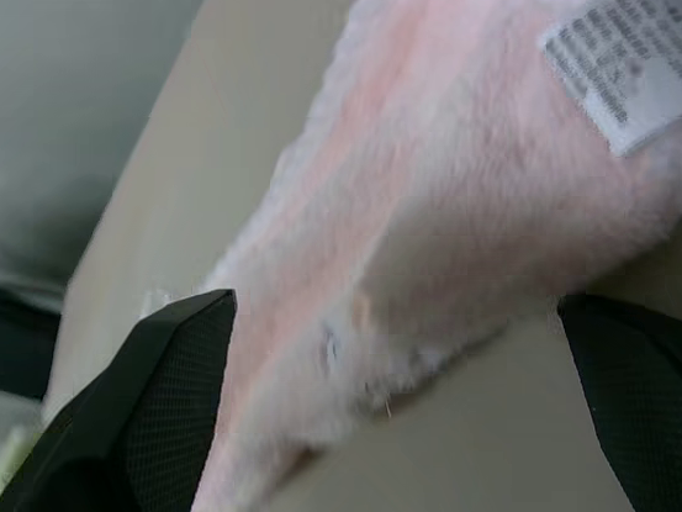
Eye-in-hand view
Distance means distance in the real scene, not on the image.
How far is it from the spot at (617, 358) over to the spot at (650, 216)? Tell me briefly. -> About 2.4 centimetres, straight-line.
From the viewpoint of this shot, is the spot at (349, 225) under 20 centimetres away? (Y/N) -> Y
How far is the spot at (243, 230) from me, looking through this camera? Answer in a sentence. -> Its depth is about 20.3 centimetres.
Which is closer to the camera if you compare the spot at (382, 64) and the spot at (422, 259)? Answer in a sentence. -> The closer one is the spot at (422, 259).
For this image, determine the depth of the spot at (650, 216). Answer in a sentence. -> That's 7.4 centimetres.
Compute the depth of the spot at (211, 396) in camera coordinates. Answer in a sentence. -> Its depth is about 8.9 centimetres.
